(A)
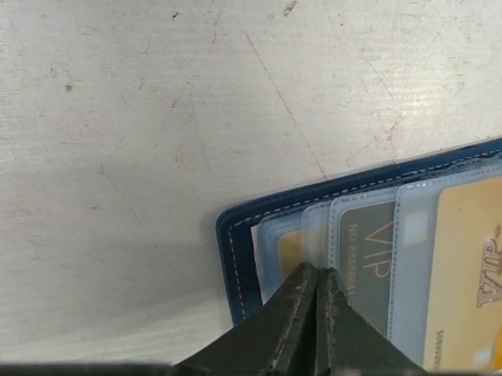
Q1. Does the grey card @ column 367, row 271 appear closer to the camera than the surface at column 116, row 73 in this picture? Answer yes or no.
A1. No

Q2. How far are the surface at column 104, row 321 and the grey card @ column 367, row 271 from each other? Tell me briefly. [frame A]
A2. Around 0.078 m, point to point.

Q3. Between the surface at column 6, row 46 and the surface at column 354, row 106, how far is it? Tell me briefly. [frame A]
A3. Somewhere around 0.082 m.

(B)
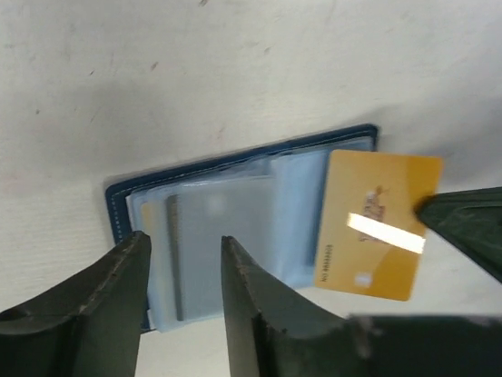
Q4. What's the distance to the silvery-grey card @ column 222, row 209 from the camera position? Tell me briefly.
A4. Maybe 0.207 m.

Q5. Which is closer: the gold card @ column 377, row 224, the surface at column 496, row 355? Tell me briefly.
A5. The surface at column 496, row 355 is closer to the camera.

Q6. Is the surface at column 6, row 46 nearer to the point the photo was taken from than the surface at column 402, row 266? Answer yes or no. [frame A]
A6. Yes

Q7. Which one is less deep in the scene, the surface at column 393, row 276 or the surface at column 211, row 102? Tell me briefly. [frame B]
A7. The surface at column 211, row 102 sits closer.

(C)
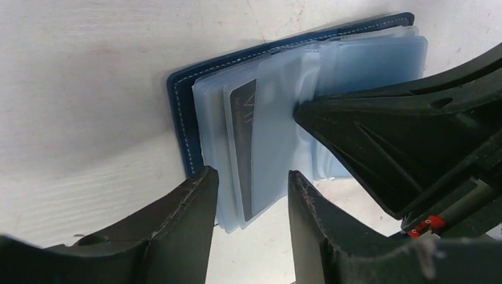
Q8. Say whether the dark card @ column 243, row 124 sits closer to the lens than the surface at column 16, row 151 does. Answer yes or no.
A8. No

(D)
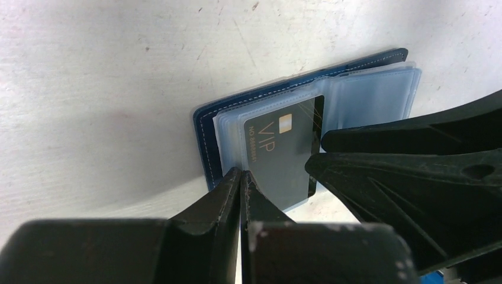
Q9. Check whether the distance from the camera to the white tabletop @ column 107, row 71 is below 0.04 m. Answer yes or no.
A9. No

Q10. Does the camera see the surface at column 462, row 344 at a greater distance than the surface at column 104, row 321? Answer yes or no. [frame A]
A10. Yes

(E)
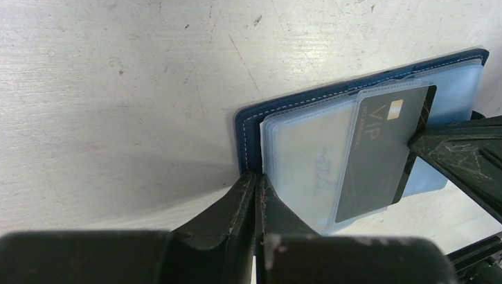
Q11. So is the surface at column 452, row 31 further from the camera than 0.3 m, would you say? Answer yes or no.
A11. No

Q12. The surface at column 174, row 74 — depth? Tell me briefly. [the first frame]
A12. Around 0.122 m.

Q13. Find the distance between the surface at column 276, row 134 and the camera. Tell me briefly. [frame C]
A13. Its depth is about 0.201 m.

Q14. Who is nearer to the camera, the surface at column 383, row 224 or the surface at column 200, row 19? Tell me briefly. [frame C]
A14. The surface at column 200, row 19 is closer to the camera.

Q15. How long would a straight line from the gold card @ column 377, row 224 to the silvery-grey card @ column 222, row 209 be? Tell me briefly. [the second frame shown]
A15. That's roughly 0.086 m.

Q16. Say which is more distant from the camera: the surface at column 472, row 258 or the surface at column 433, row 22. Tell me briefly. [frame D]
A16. My answer is the surface at column 433, row 22.

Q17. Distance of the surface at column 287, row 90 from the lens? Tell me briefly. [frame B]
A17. Approximately 0.204 m.

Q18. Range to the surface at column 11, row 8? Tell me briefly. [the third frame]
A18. 0.119 m, roughly.

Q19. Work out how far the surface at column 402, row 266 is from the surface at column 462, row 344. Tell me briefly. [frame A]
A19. It comes to 0.052 m.

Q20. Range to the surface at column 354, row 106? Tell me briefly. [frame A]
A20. 0.139 m, roughly.

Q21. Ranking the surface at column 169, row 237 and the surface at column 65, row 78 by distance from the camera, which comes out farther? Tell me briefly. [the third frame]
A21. The surface at column 65, row 78.

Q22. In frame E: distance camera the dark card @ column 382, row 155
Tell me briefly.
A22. Roughly 0.171 m from the viewpoint.

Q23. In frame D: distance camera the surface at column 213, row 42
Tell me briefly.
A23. About 0.117 m from the camera.

